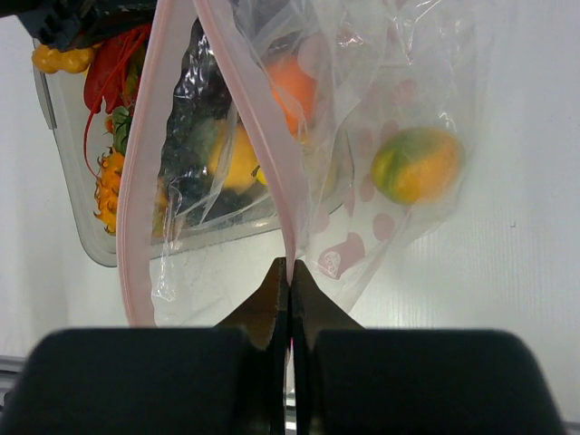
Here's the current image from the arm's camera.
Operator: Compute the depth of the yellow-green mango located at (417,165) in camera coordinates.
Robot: 36.9 centimetres
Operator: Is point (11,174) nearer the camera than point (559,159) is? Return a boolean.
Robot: false
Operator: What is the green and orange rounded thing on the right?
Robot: A mango, or a toy one
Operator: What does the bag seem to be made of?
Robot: It seems to be made of thin, clear plastic.
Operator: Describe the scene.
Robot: A dark gripper is holding the edge of an open, see-through plastic bag above a white surface. A green and orange fruit can be seen through the plastic on the right. Behind the bag on the left is a bin of colorful items that look like fruits and vegetables, some of them red, orange and yellow.
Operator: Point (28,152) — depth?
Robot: 51.4 centimetres
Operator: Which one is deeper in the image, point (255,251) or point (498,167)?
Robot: point (255,251)
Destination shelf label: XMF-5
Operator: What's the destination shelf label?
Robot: XMF-5
